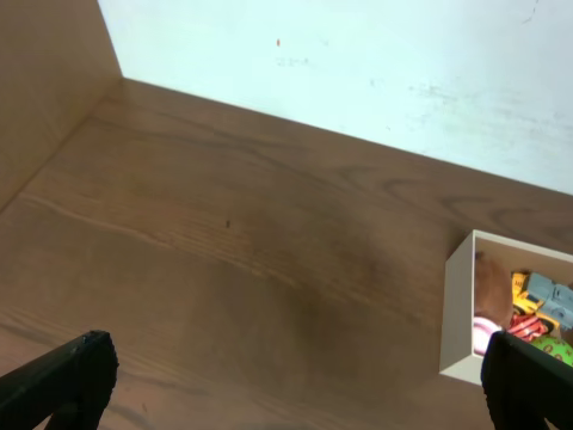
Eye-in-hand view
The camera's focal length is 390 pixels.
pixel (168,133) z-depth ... 77.3 centimeters
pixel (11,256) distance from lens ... 60.8 centimeters
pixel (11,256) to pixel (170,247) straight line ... 24.4 centimeters
